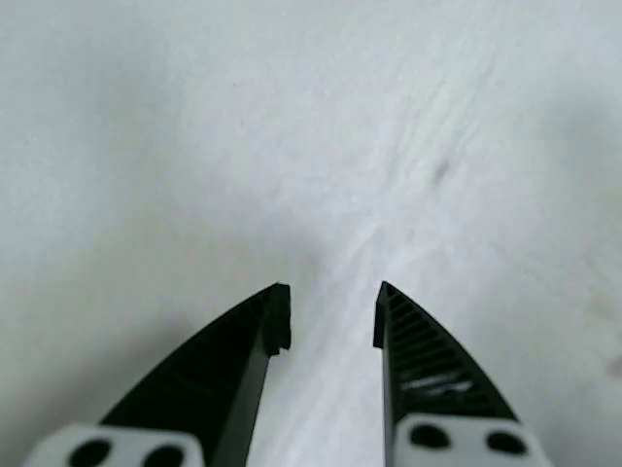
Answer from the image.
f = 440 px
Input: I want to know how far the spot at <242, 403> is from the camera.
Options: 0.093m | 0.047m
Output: 0.093m
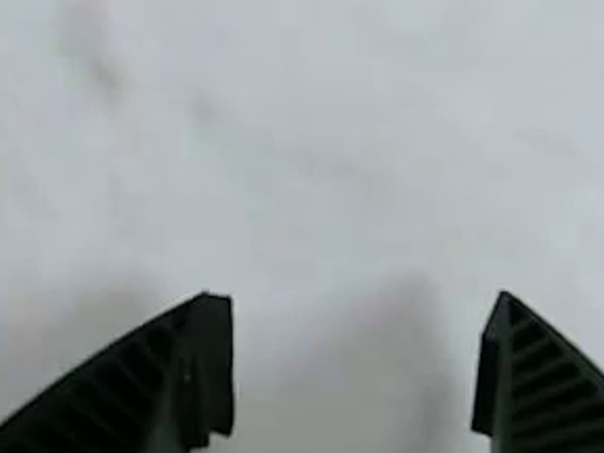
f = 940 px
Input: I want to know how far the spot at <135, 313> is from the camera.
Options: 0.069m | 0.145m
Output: 0.145m
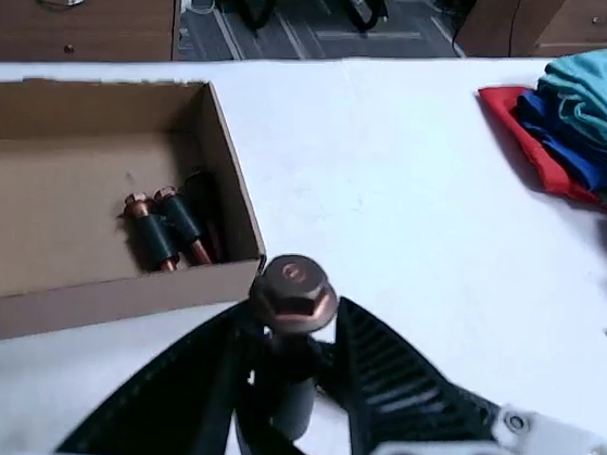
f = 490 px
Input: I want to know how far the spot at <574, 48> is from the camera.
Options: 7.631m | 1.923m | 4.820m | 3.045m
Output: 1.923m
